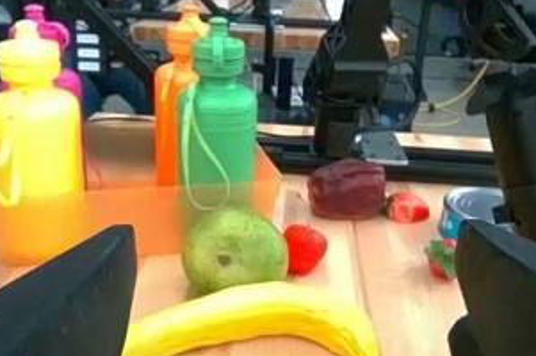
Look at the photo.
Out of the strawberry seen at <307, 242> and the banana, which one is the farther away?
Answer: The strawberry is more distant.
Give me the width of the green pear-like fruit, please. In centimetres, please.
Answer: Just about 7.6 centimetres.
